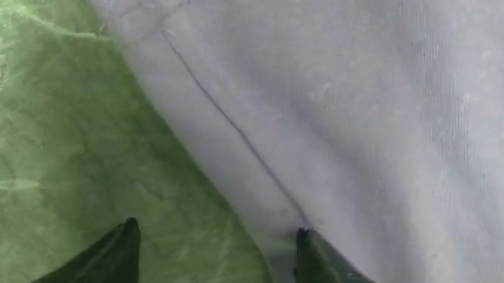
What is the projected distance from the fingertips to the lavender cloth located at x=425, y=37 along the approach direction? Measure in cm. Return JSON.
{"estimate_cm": 4.8}
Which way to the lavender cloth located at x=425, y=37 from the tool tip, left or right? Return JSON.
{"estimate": "right"}
